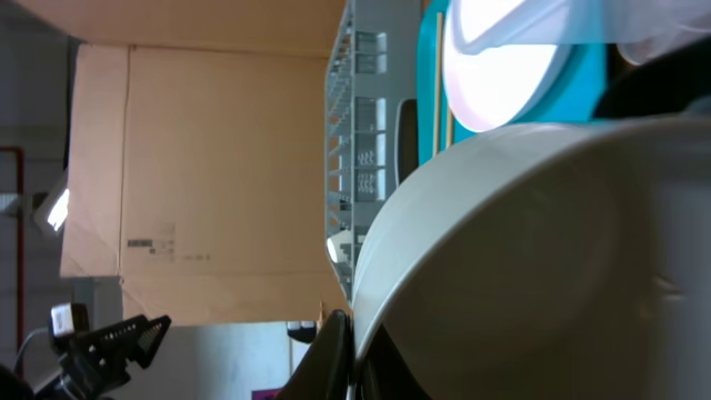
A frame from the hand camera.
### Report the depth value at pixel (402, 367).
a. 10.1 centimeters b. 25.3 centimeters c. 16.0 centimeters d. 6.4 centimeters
d.

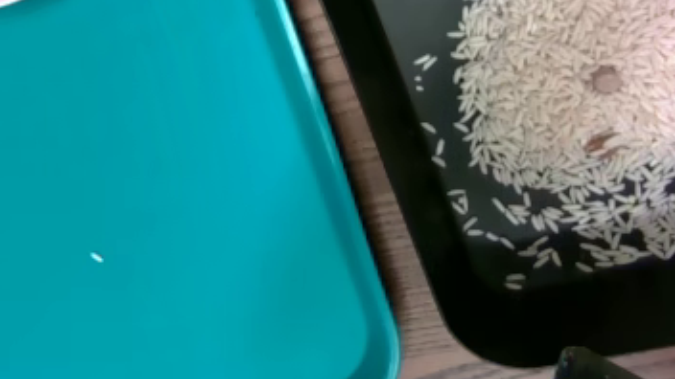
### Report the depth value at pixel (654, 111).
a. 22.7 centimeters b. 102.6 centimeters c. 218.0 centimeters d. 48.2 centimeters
a.

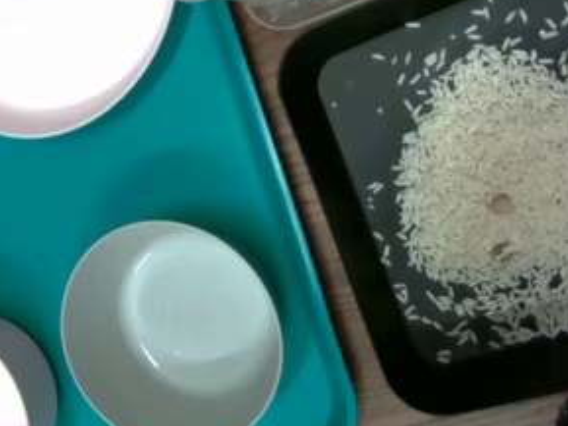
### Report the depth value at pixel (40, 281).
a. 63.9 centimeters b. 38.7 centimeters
b.

